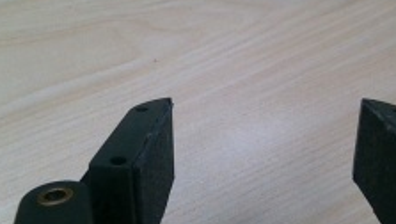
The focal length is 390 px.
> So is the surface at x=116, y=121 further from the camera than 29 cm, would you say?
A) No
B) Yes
A)
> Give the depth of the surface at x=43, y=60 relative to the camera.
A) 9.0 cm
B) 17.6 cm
B)
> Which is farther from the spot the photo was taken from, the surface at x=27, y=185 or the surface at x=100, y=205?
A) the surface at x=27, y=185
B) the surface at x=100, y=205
A)
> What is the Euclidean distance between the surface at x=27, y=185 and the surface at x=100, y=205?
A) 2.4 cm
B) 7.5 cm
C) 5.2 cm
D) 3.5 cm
B)
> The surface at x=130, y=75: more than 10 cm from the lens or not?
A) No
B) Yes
B)
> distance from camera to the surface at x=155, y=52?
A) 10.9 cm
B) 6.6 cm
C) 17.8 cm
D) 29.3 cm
C)
